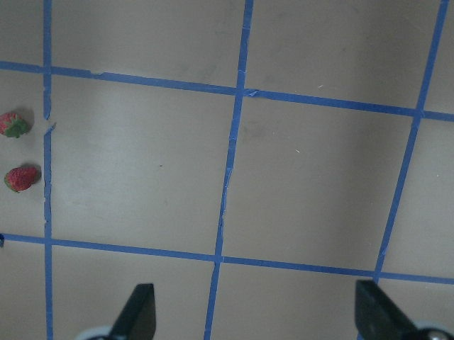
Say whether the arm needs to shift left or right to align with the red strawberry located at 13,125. Left, no doubt.
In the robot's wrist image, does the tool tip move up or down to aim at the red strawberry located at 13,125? Should be up.
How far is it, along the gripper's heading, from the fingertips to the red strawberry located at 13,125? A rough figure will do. Close to 25 centimetres.
